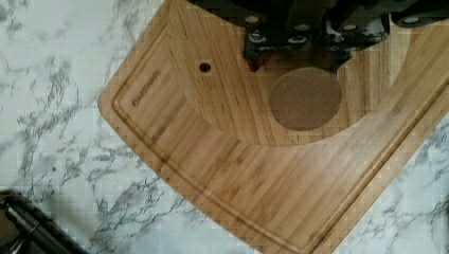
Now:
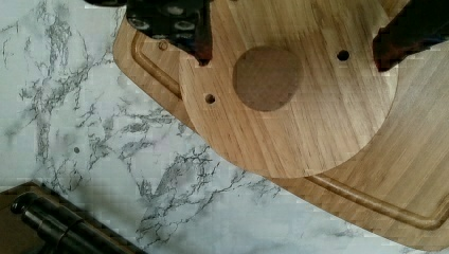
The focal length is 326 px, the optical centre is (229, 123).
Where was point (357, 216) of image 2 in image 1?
[256, 242]
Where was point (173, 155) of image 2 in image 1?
[129, 182]
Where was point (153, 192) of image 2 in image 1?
[108, 209]
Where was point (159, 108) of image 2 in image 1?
[125, 145]
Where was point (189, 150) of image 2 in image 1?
[142, 180]
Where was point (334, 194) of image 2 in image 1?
[241, 223]
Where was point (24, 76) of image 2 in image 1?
[25, 107]
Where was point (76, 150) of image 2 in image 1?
[54, 169]
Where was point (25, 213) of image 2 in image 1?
[9, 209]
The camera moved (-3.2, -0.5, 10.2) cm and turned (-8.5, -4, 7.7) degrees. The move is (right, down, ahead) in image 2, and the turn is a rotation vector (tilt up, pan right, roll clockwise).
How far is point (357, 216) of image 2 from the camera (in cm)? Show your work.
Same point in image 1: (256, 242)
Lens distortion: small
With the camera's turn undone = (256, 242) rotated by (8.5, 4, -7.7) degrees = (290, 185)
Disparity in x = 290 − 357 = -67 px
Pixels from centre = 290 − 229 = 61 px
Depth = (focal length × move right − pixels from centre × move ahead) ÷ disparity = (326 × (-3.2) − 61 × 10.2) ÷ (-67) = (-1043.2 − 622.2) ÷ (-67) = -1665.4 ÷ (-67) = 24.9 cm
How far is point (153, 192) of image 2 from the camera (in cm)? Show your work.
Same point in image 1: (108, 209)
Lens distortion: small
With the camera's turn undone = (108, 209) rotated by (8.5, 4, -7.7) degrees = (145, 171)
Disparity in y = 171 − 192 = -21 px
Pixels from centre = 171 − 123 = 48 px
Depth = (focal length × move down − pixels from centre × move ahead) ÷ disparity = (326 × (-0.5) − 48 × 10.2) ÷ (-21) = (-163 − 489.6) ÷ (-21) = -652.6 ÷ (-21) = 31.1 cm
